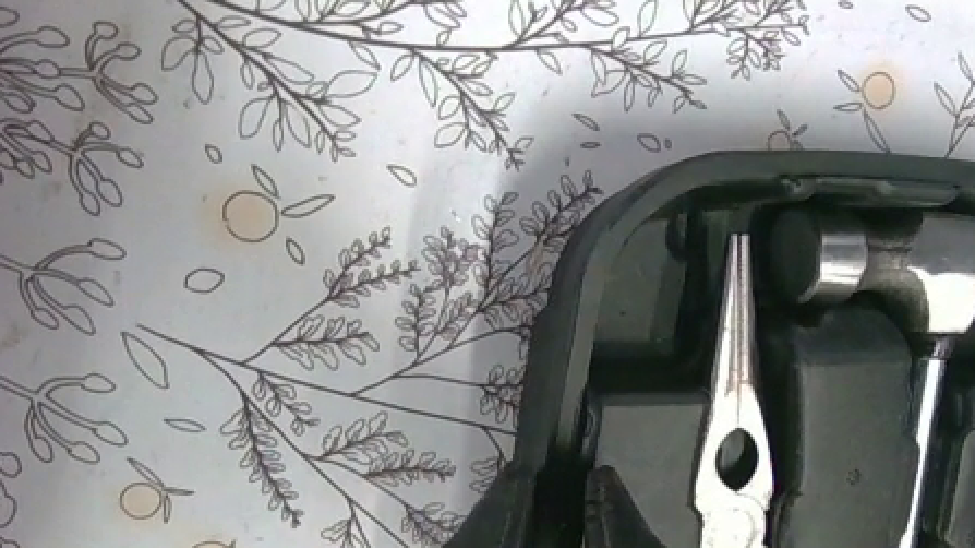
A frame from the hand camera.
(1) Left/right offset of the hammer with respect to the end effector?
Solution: 7.6 centimeters right
